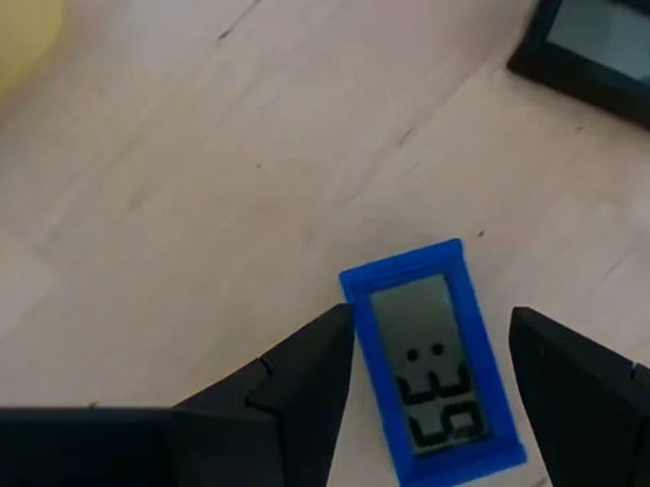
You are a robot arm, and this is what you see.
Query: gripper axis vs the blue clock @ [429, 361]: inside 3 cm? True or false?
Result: True
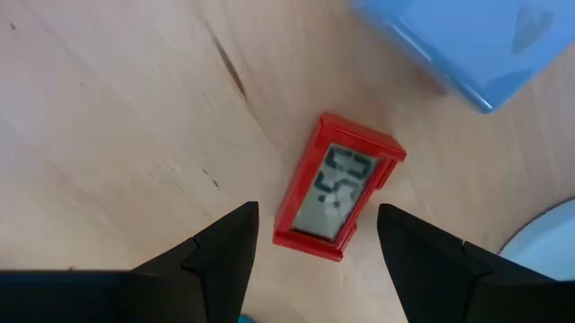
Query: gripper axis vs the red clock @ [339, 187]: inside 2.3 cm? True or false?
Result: True
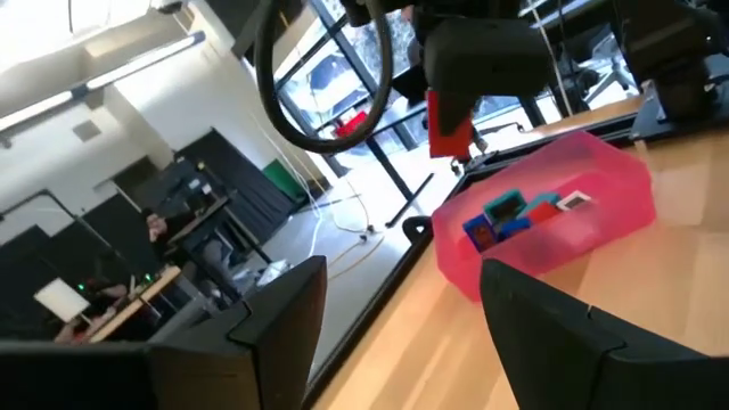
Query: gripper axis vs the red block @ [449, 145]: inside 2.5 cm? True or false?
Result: False
